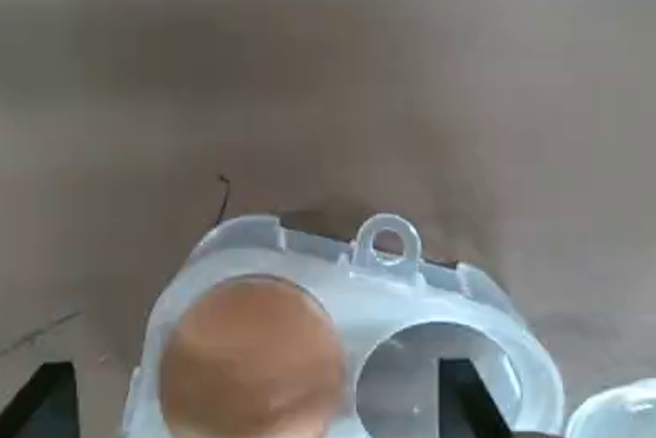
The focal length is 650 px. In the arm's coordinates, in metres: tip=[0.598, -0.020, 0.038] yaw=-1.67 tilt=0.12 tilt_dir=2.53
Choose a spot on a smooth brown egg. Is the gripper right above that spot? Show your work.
Smooth brown egg: at (250, 375)
Going straight down, the gripper lands at: (263, 366)
Offset right in the image: about -0.001 m
Offset up in the image: about 0.009 m
Image right, in the arm's axes = (cos(yaw), sin(yaw)) = (cos(-1.67), sin(-1.67)) = (-0.099, -0.995)
Image up, in the arm's axes = (-sin(yaw), cos(yaw)) = (0.995, -0.099)
Move = offset right * image right + offset up * image up = -0.001 * (-0.099, -0.995) + 0.009 * (0.995, -0.099) = (0.009, 0.000) m
Target = tip + move = (0.598, -0.020) + (0.009, 0.000) = (0.607, -0.020) m
Distance to move = sqrt(0.009^2 + 0.000^2) = 0.009 m
Lined up (within 0.02 m)? 0.009 < 0.02, so yes
